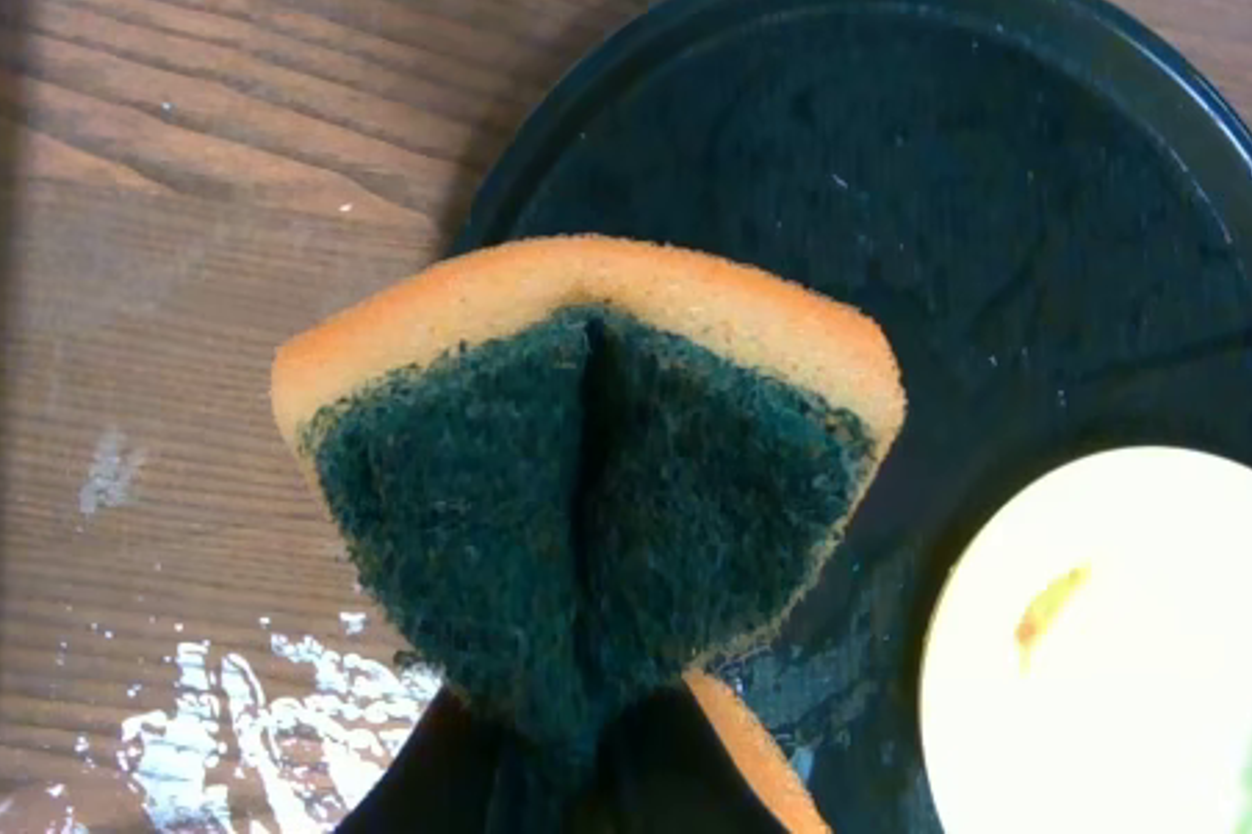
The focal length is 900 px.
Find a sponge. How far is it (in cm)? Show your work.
Pixel: (588, 419)
Edge pixels: (384, 605), (777, 281)
Size in the image = sqrt((777 - 384)^2 + (605 - 281)^2) = 509 px
Real size: about 3.9 cm
Depth = focal length * real size / size in the image = 900 * 3.9 / 509 = 6.9 cm
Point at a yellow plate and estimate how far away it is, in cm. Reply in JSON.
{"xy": [1173, 680], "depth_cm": 33.2}
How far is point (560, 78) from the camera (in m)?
0.31
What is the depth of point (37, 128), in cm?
27.2
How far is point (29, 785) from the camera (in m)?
0.26
